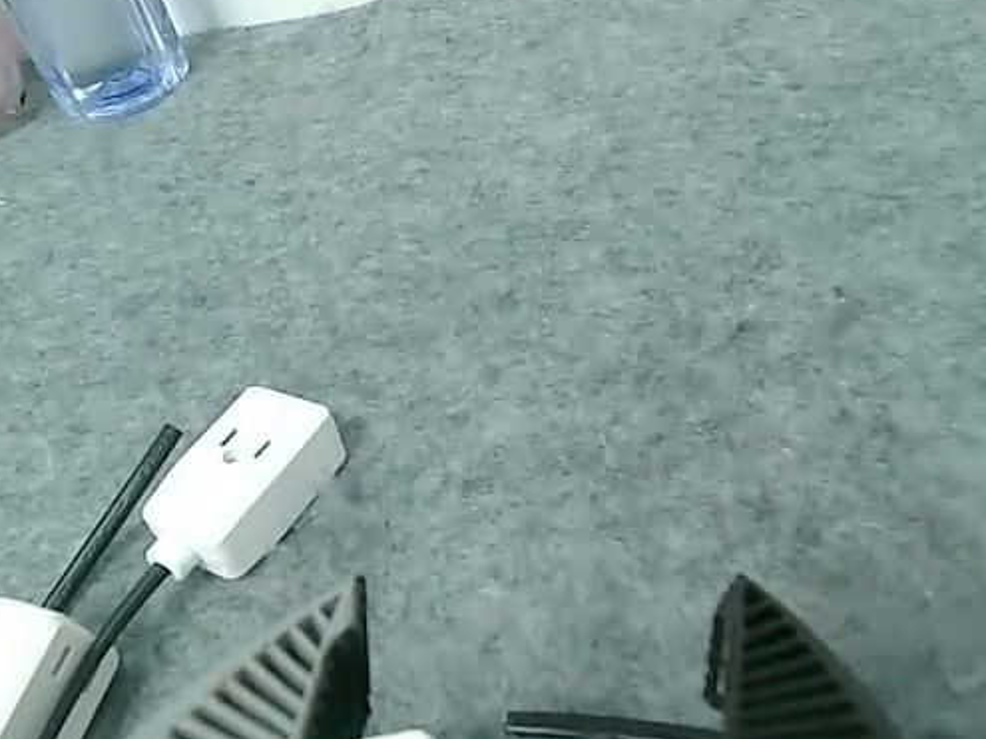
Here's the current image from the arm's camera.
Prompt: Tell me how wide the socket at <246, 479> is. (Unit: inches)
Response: 1.3 in

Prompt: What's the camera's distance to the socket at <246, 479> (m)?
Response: 0.220 m

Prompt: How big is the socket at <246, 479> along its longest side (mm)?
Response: 55 mm

